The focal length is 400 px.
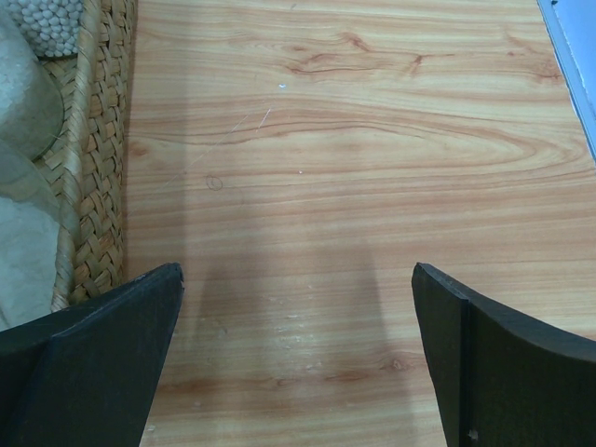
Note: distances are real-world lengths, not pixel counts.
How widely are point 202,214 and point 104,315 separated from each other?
9.8cm

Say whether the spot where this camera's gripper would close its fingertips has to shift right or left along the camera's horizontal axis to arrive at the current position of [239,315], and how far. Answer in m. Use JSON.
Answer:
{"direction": "left", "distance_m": 0.025}

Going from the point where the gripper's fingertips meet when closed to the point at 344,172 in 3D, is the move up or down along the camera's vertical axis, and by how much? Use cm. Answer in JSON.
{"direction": "up", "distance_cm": 4.5}

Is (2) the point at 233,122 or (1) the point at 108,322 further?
(2) the point at 233,122

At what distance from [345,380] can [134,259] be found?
0.108 m

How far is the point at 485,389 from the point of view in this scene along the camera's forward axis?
87 mm

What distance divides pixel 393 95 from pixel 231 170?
0.106 meters

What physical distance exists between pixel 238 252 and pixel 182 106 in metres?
0.084

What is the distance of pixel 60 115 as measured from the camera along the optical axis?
0.654ft

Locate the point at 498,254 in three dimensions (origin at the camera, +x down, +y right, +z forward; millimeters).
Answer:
(16, 106, 206)

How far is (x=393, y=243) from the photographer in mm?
201

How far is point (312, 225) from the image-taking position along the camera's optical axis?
0.649 feet

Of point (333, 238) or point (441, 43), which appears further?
point (441, 43)

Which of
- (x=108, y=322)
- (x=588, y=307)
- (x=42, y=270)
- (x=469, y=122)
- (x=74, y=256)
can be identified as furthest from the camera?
(x=469, y=122)

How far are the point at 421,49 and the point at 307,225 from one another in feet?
0.463

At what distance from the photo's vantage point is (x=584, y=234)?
21.8 cm

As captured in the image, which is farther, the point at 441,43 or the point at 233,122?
the point at 441,43

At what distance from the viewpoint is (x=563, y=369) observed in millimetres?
59

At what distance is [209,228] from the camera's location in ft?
0.625

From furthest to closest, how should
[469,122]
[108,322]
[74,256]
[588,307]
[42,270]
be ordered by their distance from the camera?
[469,122]
[588,307]
[42,270]
[74,256]
[108,322]

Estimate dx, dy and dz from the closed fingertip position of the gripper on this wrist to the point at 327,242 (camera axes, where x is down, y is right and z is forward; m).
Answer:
(-0.009, 0.015, 0.047)

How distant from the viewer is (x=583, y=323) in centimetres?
20.0

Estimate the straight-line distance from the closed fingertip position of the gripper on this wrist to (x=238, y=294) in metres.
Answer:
0.043

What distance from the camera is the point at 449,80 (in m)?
0.241

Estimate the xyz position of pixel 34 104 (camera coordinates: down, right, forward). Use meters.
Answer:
(-0.054, -0.119, 0.183)

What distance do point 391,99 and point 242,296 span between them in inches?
5.55

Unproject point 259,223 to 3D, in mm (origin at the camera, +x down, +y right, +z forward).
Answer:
(0, -19, 195)
